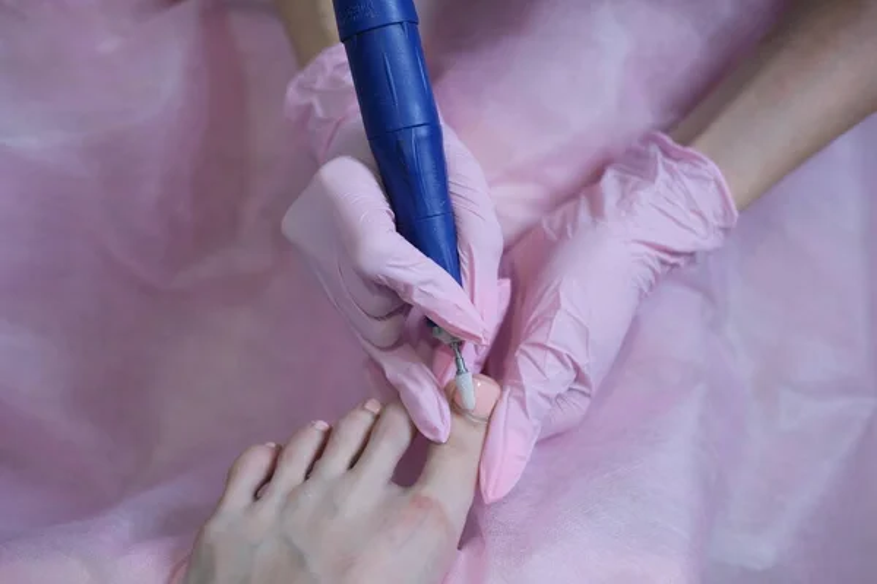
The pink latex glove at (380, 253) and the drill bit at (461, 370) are 2 inches apart.
